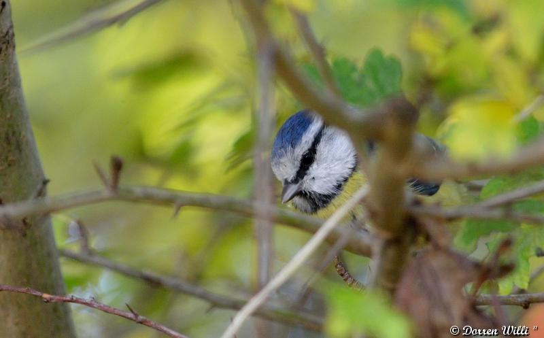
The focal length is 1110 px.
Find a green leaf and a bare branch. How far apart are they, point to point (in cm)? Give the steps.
Green leaf: at (363, 78), depth ≈ 32.3 cm
Bare branch: at (196, 292), depth ≈ 34.7 cm
Offset across the image ≈ 8.2 cm
Depth offset = 34.7 − 32.3 = 2.4 cm
Straight-line distance = √(offset across the image² + depth offset²) = √(8.2² + 2.4²) = 8.5 cm
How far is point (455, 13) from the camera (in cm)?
26.5
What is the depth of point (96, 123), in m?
0.423
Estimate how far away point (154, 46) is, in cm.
43.5
